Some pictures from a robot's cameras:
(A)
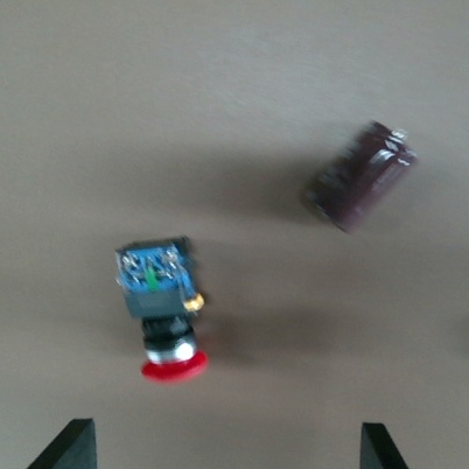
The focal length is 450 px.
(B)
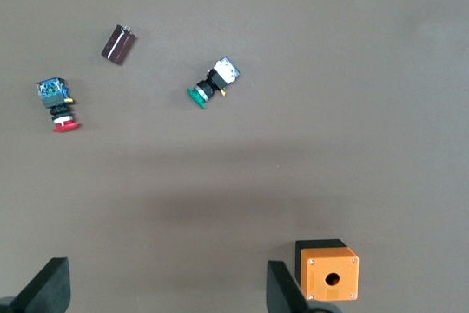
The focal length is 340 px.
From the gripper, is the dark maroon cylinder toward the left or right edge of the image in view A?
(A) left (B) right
B
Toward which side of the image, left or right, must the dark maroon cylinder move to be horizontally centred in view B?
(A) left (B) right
B
